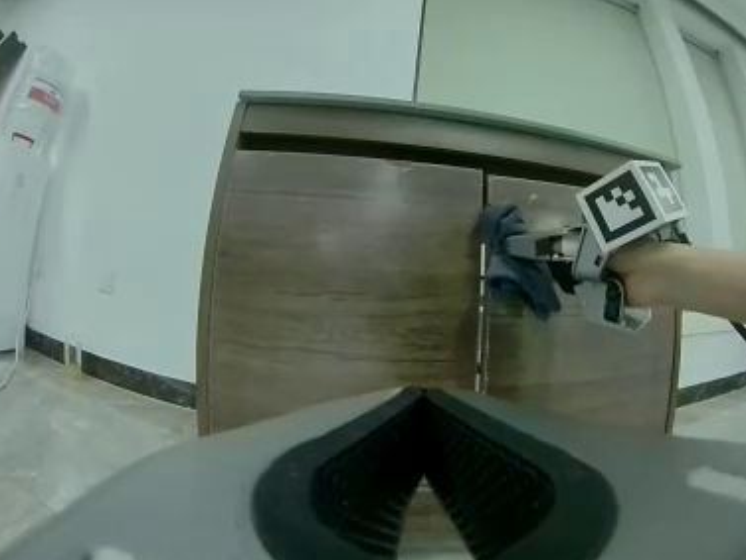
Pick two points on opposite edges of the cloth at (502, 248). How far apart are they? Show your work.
True size ~ 15.1 cm
Opposite edges: (483, 210), (535, 313)
Size in the image = sqrt((535 - 483)**2 + (313 - 210)**2) = 115 px
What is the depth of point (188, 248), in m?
0.840
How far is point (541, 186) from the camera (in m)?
0.418
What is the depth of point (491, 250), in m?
0.388
